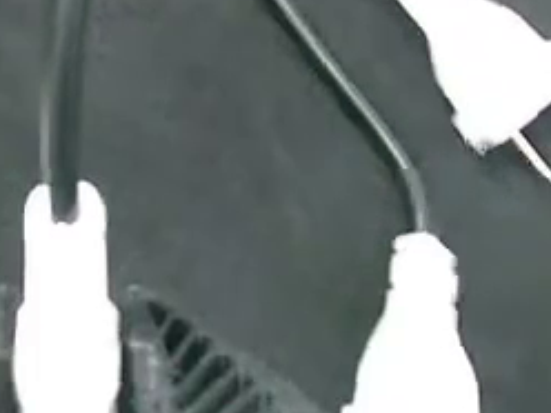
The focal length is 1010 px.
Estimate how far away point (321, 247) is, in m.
0.204
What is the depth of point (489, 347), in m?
0.199
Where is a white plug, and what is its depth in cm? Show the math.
Pixel: (416, 387)
Opposite edges: (360, 357), (479, 394)
Size in the image = √((479 − 360)² + (394 − 357)²) = 125 px
True size ≈ 2.2 cm
Distance = focal length × true size ÷ size in the image = 1010 × 2.2 ÷ 125 = 17.8 cm
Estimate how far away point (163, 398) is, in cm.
11.3
